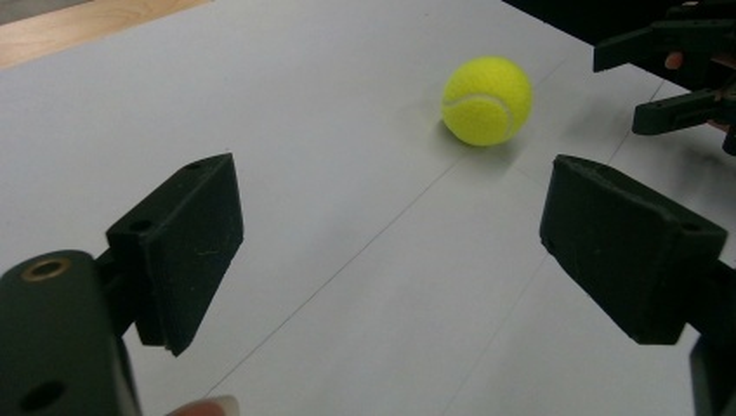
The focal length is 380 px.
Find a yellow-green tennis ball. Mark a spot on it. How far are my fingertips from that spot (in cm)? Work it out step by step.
Where the fingertips would meet: pixel (384, 191), depth ≈ 10.8 cm
Yellow-green tennis ball: pixel (486, 97), depth ≈ 26.1 cm
Forward = object depth - fingertip depth = 26.1 - 10.8 = 15.3 cm
Right of the fingertips ≈ 7.8 cm
Down from the fingertips ≈ -7.2 cm
Total distance = √(forward² + right² + down²) = √(15.3² + 7.8² + (-7.2)²) = 18.6 cm
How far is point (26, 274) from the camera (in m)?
0.063
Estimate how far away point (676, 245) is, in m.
0.065
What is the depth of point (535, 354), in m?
0.215
